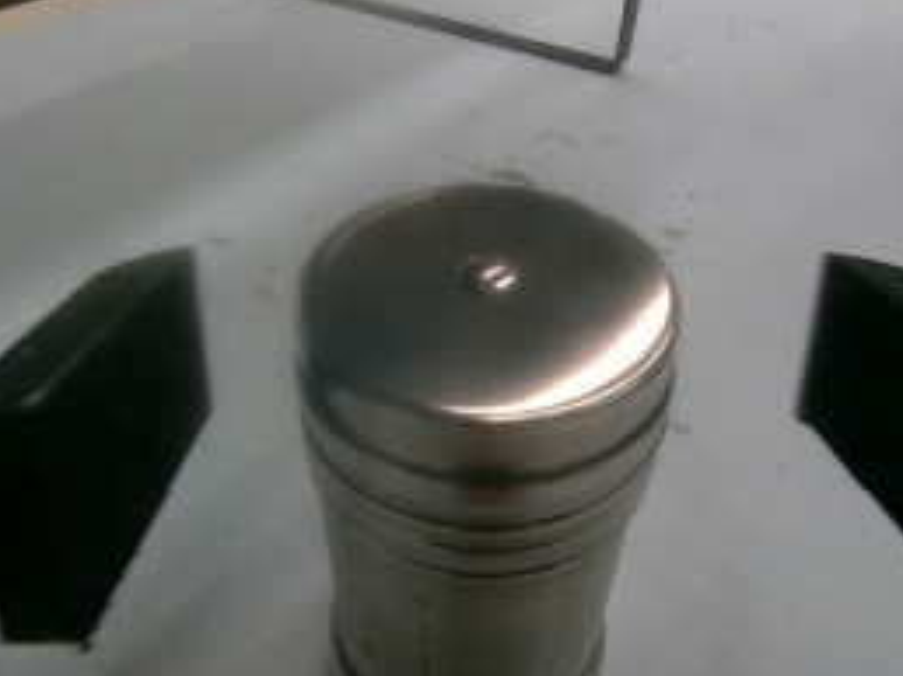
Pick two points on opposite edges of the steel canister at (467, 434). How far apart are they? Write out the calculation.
Actual size ≈ 3.7 cm
Edges: (306, 434), (663, 434)
Apparent size = 663 - 306 = 357 px
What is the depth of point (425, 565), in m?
0.078
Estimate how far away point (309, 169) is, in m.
0.253
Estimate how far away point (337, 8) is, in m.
0.380
